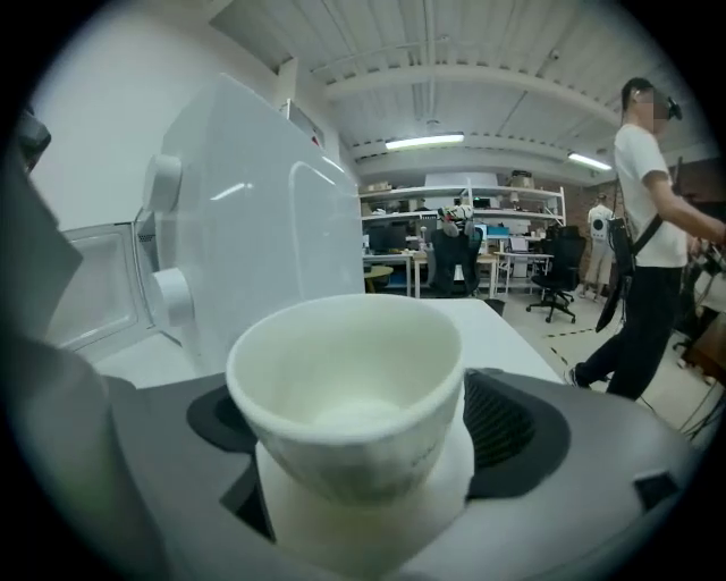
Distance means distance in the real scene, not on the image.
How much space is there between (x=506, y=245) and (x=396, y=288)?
198.2 centimetres

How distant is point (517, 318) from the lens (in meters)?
1.77

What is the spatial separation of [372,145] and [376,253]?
211.4 centimetres

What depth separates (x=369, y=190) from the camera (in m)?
2.72

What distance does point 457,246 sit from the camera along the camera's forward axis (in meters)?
1.49

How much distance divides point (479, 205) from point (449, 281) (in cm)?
195.1

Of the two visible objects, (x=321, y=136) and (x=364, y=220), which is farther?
(x=364, y=220)

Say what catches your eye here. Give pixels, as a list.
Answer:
- white microwave (250,204)
- white paper cup (347,386)

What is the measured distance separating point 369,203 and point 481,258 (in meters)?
2.27

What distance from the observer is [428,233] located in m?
2.30

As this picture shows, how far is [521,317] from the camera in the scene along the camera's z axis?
5.834 feet

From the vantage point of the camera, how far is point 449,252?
5.075ft

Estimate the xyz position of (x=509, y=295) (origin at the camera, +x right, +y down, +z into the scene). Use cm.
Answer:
(248.1, 12.7, 239.5)

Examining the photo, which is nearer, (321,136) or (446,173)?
(321,136)

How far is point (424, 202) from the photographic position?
3032 millimetres

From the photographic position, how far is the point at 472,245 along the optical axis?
1.46 meters

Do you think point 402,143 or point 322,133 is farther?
point 402,143

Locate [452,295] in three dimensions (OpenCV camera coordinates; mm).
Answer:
(931, 79, 1697)
